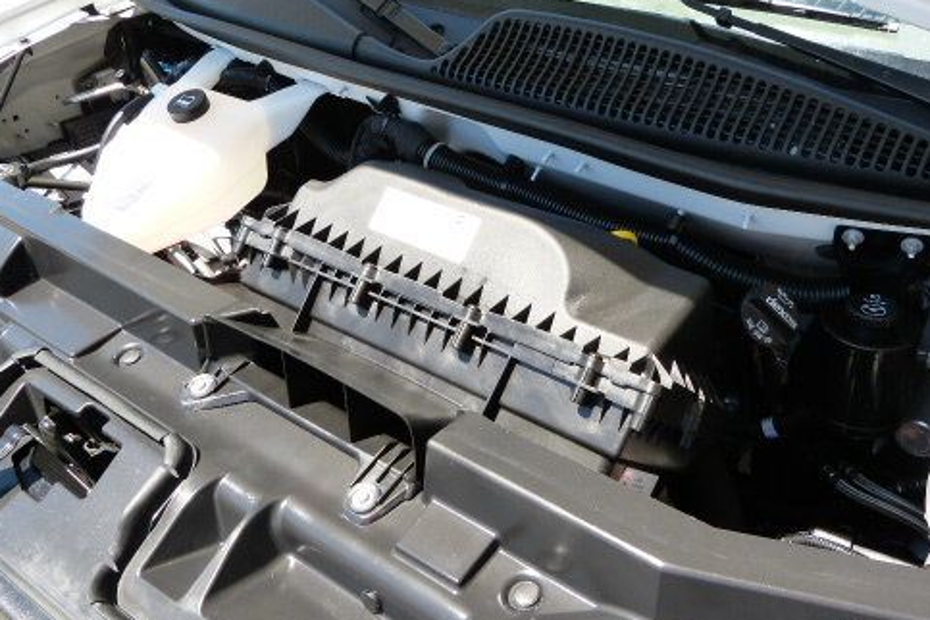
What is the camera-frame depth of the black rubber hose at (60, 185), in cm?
115.0
